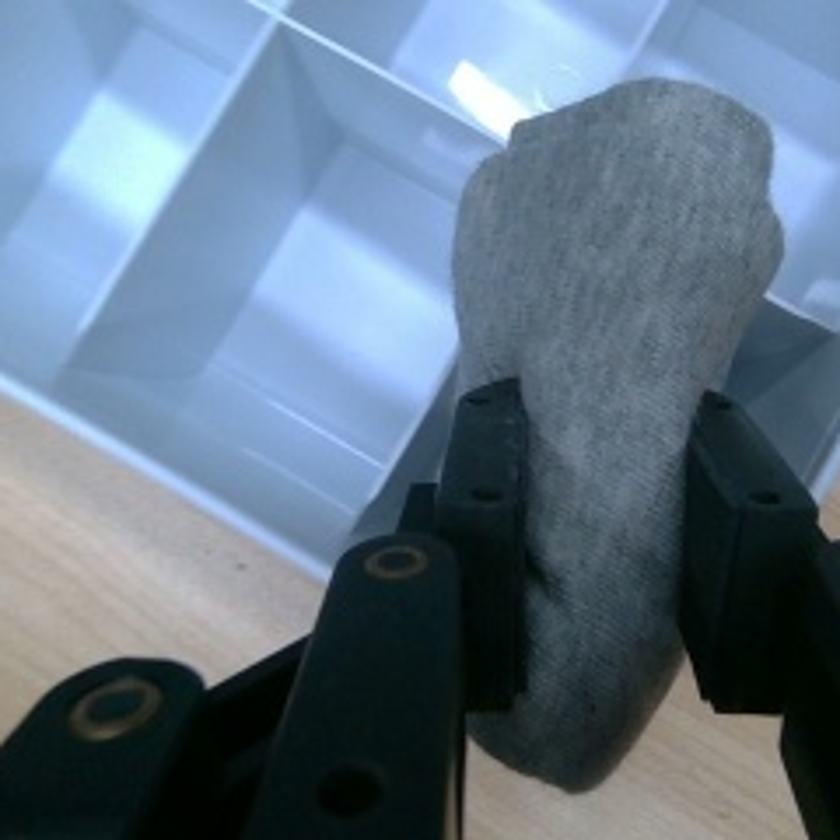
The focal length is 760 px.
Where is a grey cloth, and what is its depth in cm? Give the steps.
Location: (617, 229)
Edges: (490, 751), (657, 82)
Span in pixels = √((657 - 490)² + (751 - 82)²) = 690 px
True span ≈ 7.9 cm
Depth = focal length × true span / span in pixels = 760 × 7.9 / 690 = 8.7 cm
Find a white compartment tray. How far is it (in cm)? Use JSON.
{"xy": [127, 187], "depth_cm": 19.7}
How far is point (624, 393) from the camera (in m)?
0.087
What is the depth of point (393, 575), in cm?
6.8
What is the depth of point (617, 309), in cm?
8.7
